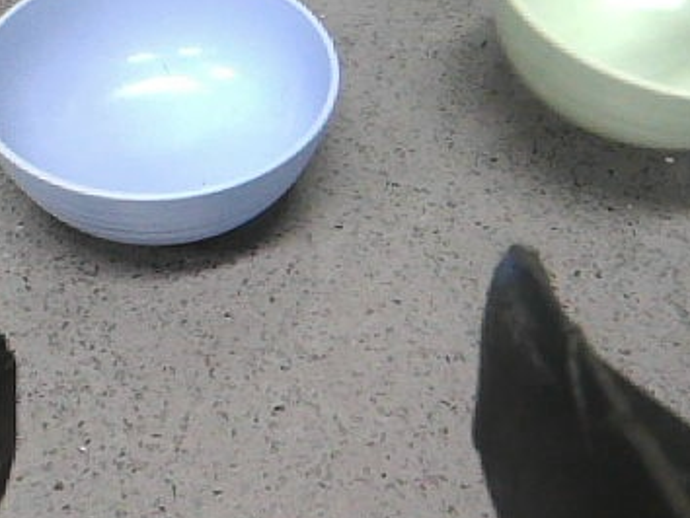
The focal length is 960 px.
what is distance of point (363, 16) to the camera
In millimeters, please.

It's roughly 461 mm from the lens.

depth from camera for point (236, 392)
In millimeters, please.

Point (236, 392) sits about 325 mm away.

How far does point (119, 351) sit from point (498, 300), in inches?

I'd say 9.2 in.

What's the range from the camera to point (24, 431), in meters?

Point (24, 431) sits about 0.309 m away.

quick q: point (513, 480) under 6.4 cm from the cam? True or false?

false

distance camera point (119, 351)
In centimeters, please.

Around 33.1 cm.

